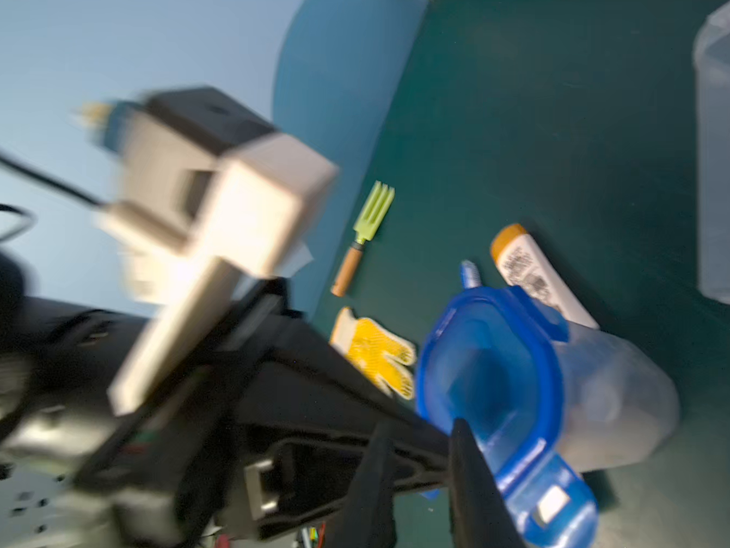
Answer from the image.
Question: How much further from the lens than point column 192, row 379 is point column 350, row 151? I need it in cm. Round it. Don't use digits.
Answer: Fifty-seven centimetres

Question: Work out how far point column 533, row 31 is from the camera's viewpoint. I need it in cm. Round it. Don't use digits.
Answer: Thirty-eight centimetres

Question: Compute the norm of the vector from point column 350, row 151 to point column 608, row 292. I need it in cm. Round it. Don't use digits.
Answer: Fifty-four centimetres

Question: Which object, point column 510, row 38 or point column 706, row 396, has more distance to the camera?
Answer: Point column 510, row 38

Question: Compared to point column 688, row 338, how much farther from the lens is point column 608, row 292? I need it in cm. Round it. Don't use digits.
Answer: Five centimetres

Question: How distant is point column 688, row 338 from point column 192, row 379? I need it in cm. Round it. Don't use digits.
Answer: Twenty-seven centimetres

